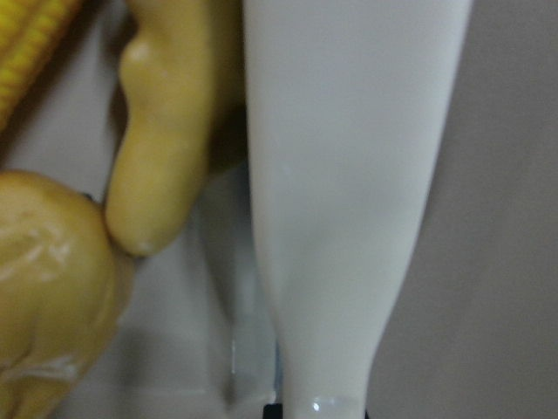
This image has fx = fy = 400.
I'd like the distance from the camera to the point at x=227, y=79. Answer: Around 102 millimetres.
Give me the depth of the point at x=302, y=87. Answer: Around 85 millimetres.
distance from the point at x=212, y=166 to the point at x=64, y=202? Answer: Looks like 43 millimetres.
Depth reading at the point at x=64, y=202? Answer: Approximately 115 millimetres.
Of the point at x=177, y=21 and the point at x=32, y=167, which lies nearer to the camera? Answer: the point at x=177, y=21
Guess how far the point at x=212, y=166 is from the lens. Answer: That's 114 millimetres.
